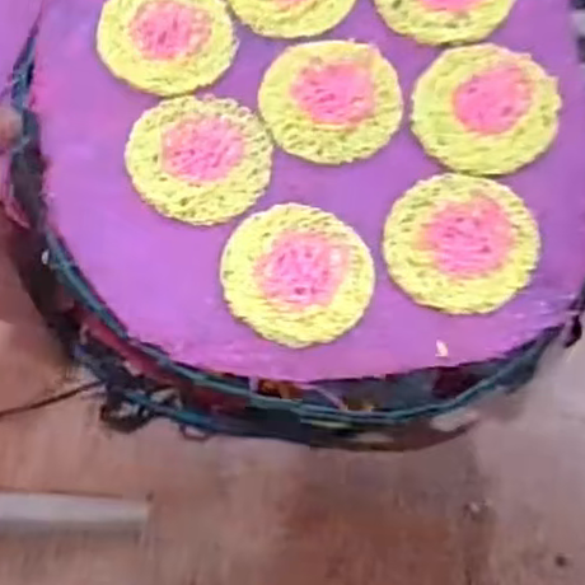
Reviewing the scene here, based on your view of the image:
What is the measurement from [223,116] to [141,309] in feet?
0.421

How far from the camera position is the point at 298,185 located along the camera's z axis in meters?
0.494

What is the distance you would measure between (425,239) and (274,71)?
0.441 ft

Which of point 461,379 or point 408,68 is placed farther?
point 408,68

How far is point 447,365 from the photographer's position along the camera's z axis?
17.88 inches

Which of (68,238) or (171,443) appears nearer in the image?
(68,238)

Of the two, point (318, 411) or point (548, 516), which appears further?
point (548, 516)

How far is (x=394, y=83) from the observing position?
1.694 ft

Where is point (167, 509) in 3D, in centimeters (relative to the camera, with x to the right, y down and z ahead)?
(-7.2, 12.5, 48.8)

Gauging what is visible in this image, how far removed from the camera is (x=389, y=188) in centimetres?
49.7

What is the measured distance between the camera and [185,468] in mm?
501

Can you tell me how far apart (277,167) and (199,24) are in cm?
10.2

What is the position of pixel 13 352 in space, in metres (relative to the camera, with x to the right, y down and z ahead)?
(-0.171, 0.037, 0.515)

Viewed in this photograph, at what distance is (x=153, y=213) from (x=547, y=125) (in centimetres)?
22.4

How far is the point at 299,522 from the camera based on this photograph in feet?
1.615

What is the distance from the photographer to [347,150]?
0.503 meters

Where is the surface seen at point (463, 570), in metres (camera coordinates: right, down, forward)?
(0.096, 0.158, 0.492)

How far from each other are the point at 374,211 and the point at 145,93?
148 mm

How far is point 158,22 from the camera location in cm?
51.6

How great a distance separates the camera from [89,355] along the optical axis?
0.524 meters

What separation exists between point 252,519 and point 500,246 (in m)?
0.205
